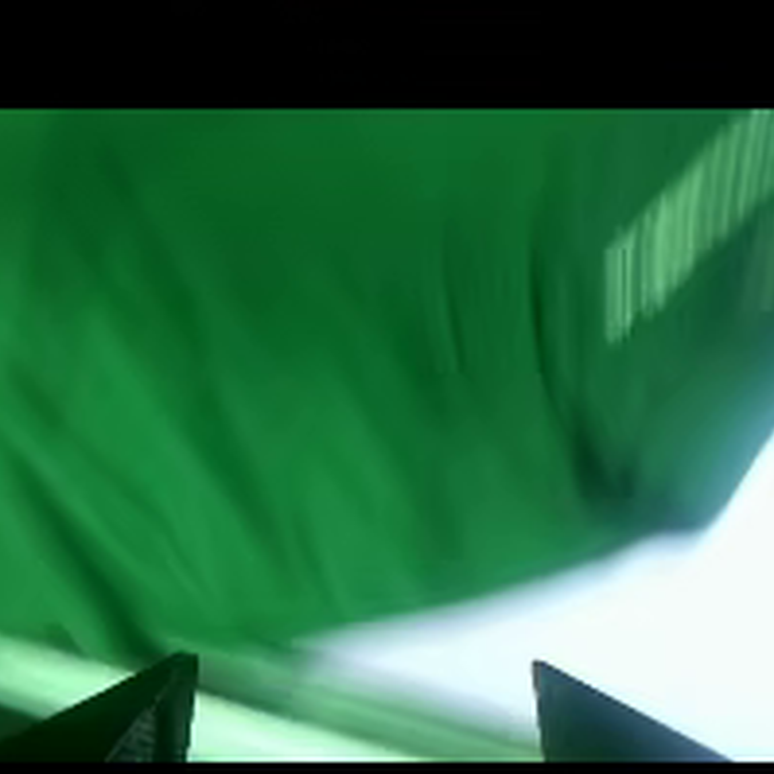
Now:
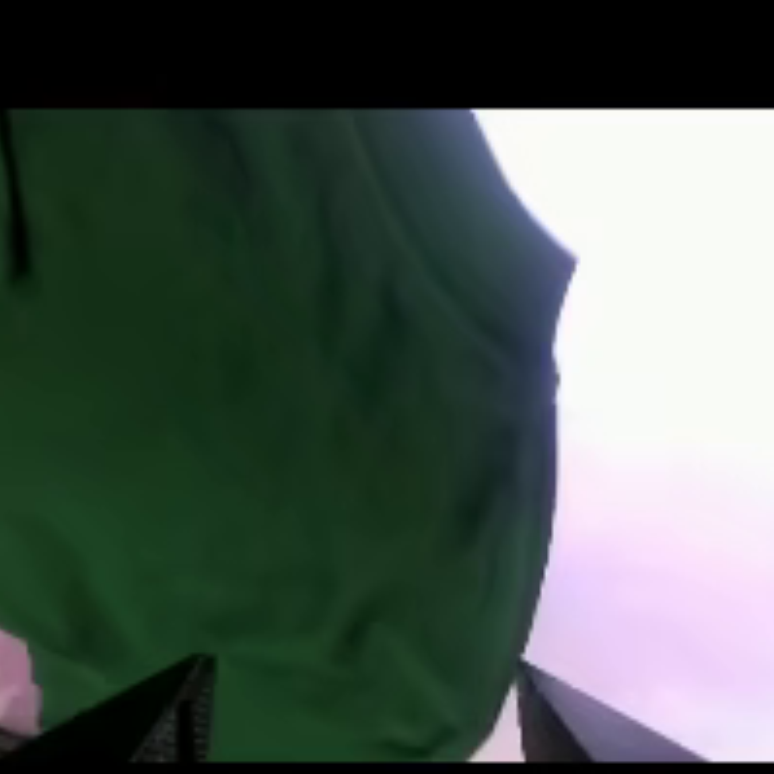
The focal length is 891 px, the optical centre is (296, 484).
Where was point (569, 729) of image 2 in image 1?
on the gripper
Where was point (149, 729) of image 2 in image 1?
on the gripper
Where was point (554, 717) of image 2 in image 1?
on the gripper
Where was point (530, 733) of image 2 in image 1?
on the gripper
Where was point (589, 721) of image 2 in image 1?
on the gripper
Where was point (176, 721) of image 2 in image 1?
on the gripper
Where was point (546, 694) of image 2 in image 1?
on the gripper
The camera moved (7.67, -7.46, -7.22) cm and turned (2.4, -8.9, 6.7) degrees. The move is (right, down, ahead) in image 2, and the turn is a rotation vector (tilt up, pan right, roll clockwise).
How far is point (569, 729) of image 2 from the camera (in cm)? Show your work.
In image 1: it moves with the camera, so can't triangulate
Estimated depth ~ 13.0 cm
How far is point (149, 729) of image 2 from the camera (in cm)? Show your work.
In image 1: it moves with the camera, so can't triangulate
Estimated depth ~ 12.8 cm
